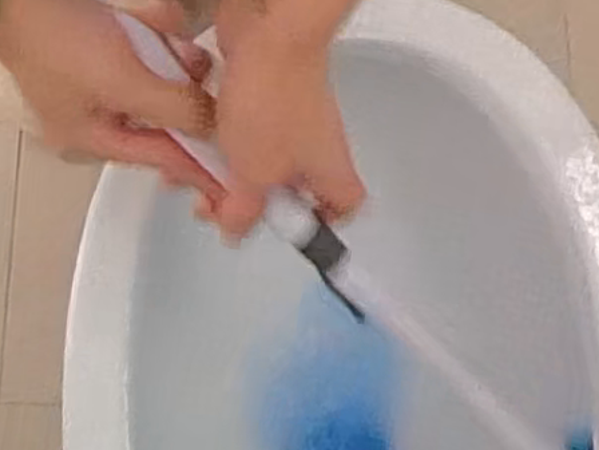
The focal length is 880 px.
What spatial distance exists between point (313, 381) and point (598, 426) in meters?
0.232

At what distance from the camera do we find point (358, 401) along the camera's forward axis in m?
0.696

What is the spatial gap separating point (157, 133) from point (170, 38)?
4.4 cm

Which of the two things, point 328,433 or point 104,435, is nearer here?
point 104,435

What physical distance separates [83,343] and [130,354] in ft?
0.090

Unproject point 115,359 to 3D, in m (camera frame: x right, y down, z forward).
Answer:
(-0.105, 0.077, 0.500)

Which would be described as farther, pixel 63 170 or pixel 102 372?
pixel 63 170

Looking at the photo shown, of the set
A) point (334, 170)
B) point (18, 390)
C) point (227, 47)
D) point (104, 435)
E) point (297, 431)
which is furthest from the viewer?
point (18, 390)

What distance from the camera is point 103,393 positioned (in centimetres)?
49.6

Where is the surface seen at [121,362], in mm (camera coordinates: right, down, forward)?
(-102, 78, 501)

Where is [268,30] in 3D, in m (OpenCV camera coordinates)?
(-0.012, -0.076, 0.347)

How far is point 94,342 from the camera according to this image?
1.643ft

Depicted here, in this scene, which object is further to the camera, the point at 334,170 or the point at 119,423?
the point at 119,423

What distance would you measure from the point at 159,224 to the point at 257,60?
22.0 centimetres

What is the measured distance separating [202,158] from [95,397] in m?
0.166

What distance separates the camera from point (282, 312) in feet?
2.263

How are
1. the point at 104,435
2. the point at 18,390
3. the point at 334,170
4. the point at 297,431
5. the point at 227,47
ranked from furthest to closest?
the point at 18,390 → the point at 297,431 → the point at 104,435 → the point at 334,170 → the point at 227,47

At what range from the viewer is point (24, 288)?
0.932 m

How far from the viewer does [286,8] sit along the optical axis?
34.4 cm

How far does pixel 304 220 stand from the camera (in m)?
0.445

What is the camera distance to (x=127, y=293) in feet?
1.670

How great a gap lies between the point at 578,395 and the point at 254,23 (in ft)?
1.132

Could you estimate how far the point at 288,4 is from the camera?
0.344m
